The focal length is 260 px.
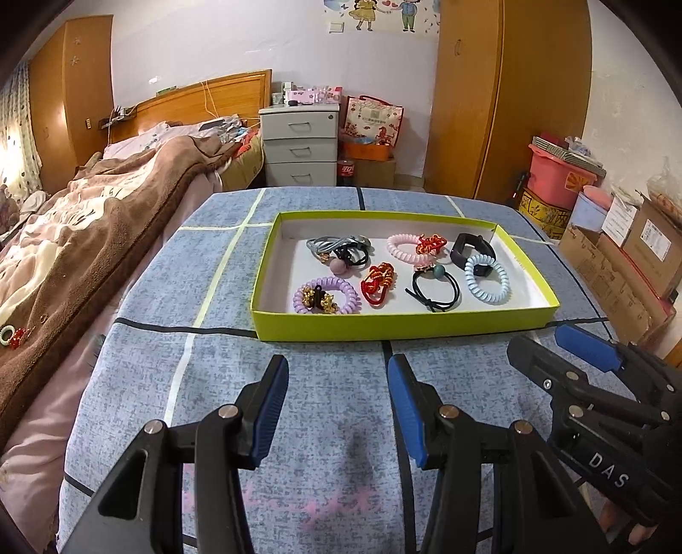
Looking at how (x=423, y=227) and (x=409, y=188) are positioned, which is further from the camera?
(x=409, y=188)

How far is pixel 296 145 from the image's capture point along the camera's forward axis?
1.164 metres

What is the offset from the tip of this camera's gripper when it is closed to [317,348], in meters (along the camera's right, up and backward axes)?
(-0.014, -0.006, -0.061)

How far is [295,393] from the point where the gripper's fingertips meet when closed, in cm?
5.3

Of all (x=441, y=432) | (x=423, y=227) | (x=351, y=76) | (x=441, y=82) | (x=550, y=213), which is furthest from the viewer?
(x=351, y=76)

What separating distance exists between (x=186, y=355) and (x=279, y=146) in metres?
1.279

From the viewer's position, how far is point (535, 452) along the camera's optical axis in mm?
51

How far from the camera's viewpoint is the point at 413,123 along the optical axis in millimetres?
1435

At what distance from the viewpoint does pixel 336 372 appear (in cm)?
17.8

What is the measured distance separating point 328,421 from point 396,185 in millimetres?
1828

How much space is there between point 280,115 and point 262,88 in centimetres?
46.7

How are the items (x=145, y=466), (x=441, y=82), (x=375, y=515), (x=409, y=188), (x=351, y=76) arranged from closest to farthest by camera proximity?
1. (x=145, y=466)
2. (x=375, y=515)
3. (x=441, y=82)
4. (x=351, y=76)
5. (x=409, y=188)

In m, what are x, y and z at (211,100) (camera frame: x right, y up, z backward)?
(-0.820, 1.261, -1.215)

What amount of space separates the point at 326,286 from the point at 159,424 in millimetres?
182

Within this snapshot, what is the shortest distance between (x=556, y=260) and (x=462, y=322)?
27.5 cm

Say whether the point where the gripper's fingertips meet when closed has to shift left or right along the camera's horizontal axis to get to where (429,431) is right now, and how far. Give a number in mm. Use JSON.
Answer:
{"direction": "right", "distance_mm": 29}

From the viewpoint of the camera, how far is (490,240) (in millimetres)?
305

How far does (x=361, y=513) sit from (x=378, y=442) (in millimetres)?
48

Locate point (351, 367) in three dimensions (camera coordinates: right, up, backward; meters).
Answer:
(0.010, -0.052, -0.182)

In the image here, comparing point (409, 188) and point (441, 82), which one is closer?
point (441, 82)

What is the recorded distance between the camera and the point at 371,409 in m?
0.159

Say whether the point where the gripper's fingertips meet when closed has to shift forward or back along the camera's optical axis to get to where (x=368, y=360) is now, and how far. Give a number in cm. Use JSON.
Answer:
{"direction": "forward", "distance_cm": 5.5}

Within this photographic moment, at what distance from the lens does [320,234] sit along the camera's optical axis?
0.295 meters

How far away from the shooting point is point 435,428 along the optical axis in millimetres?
71

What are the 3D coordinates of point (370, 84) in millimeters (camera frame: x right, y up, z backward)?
(210, 1329, -1266)

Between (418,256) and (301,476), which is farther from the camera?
(418,256)

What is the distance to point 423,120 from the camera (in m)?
1.411
